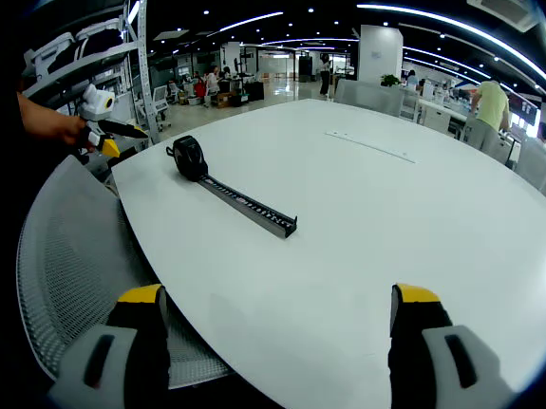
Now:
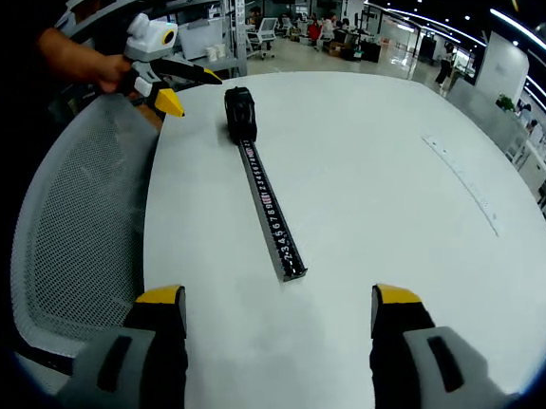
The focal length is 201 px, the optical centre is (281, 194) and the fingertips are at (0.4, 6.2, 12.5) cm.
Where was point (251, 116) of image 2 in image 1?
[200, 155]
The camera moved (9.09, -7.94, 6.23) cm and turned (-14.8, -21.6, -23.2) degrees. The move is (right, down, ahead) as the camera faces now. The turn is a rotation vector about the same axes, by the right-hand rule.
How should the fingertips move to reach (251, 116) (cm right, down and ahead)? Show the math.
Same point in image 1: (200, 155)
Lens distortion: small
Without the rotation = (200, 155) rotated by (14.8, 21.6, 23.2) degrees = (307, 87)
Disparity in x = 307 - 251 = 56 px
Pixels from centre = 307 - 281 = 26 px
Depth = (focal length * move right - pixels from centre * move ahead) / disparity = (201 * 9.09 - 26 * 6.23) / 56 = (1827.09 - 161.98) / 56 = 1665.11 / 56 = 29.7 cm
Right of the camera ≈ -4.7 cm
Down from the camera ≈ -12.3 cm
From the fingertips = (right, down, depth) - fingertips = (-4.7, -12.3, 29.7) - (0.4, 6.2, 12.5) = (-5.1, -18.5, 17.2) cm
If I closed now, would that point be between the fingertips? no
